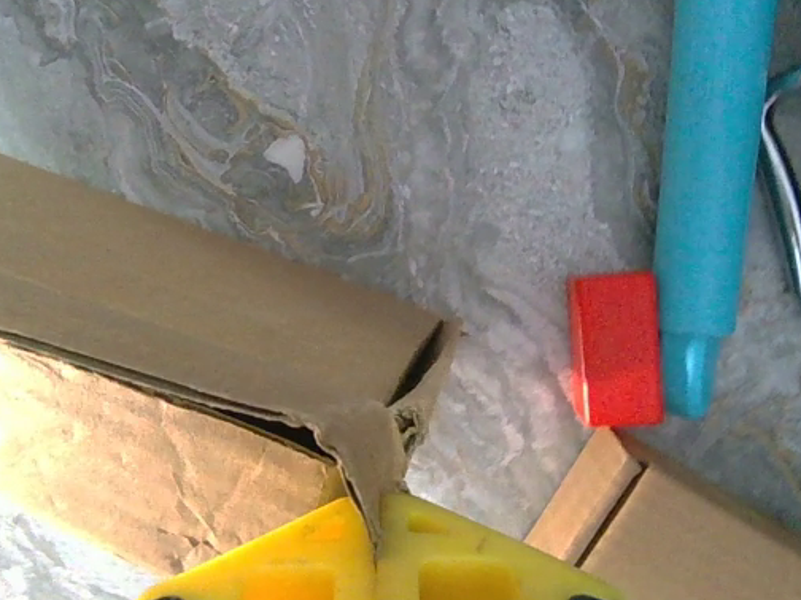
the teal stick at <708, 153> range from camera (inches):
9.1
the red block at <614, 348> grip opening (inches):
1.3
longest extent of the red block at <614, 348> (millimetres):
60
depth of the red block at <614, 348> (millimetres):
242
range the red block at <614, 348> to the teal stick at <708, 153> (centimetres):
8.1
